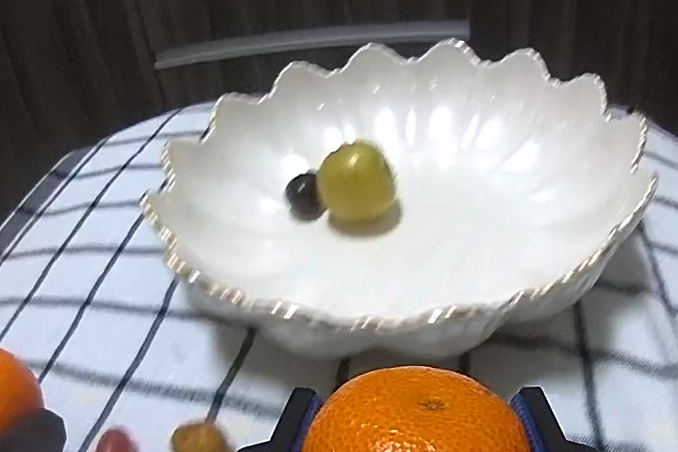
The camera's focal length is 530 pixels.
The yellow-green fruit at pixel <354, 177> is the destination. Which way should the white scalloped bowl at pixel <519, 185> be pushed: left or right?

Left.

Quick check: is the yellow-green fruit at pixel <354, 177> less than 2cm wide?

No.

